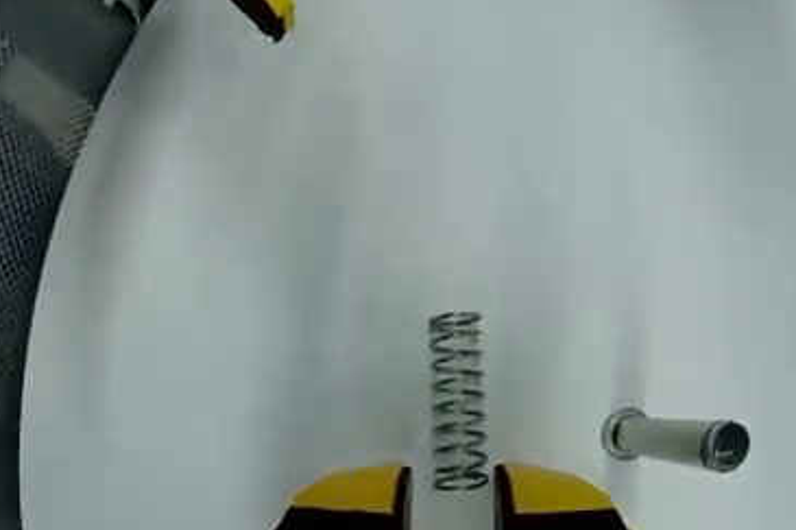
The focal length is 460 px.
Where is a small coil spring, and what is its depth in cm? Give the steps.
Position in the image: (459, 417)
Edge pixels: (455, 312), (462, 489)
Span in the image = sqrt((462 - 455)**2 + (489 - 312)**2) = 177 px
Real span ~ 5.3 cm
Depth = focal length * real span / span in the image = 460 * 5.3 / 177 = 13.8 cm
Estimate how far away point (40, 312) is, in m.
0.139
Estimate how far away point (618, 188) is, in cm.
15.5
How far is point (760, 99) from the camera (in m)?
0.173
